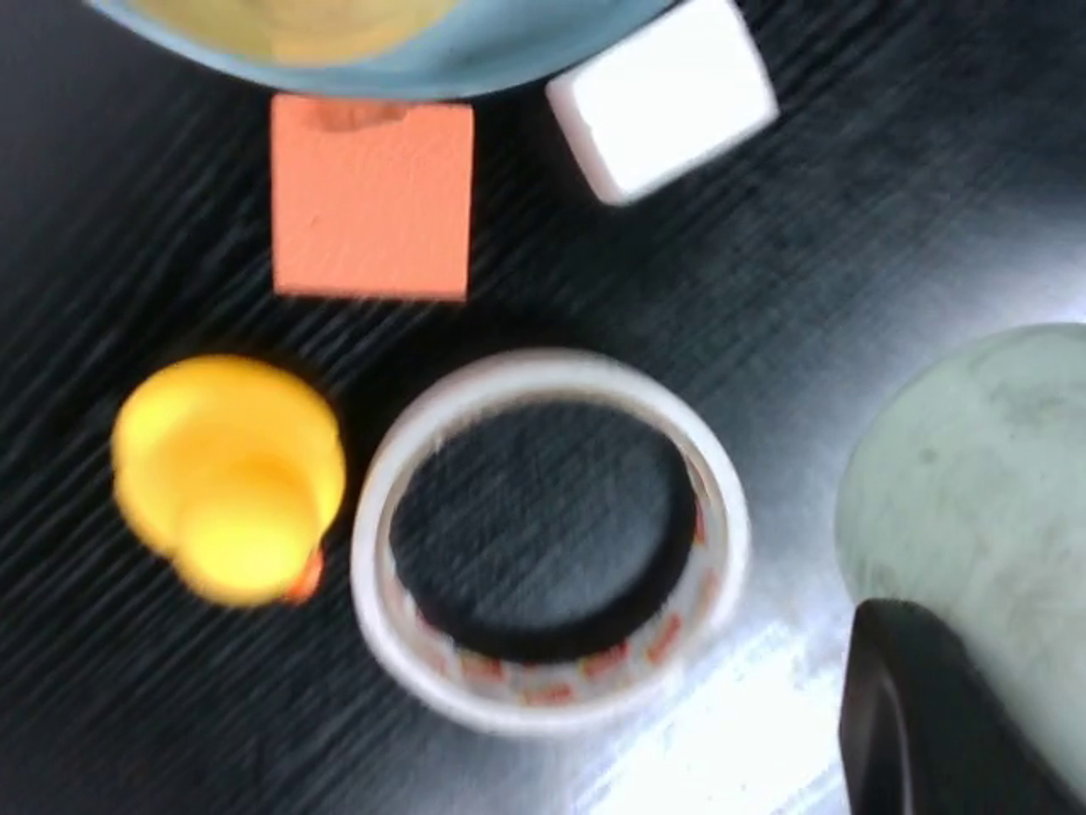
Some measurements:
From the camera, how far is the white cube near (666, 94)? Roughly is fine.
=> Around 9 inches.
Before the grasp: does the orange cube near (372, 196) fit within a 3 inches grip aperture?
=> Yes.
distance the white cube near (666, 94) and the orange cube near (372, 196)
Roughly is fine.
=> Around 3 inches, point to point.
What depth does the camera see the orange cube near (372, 196) at? Roughly is fine.
=> Approximately 9 inches.
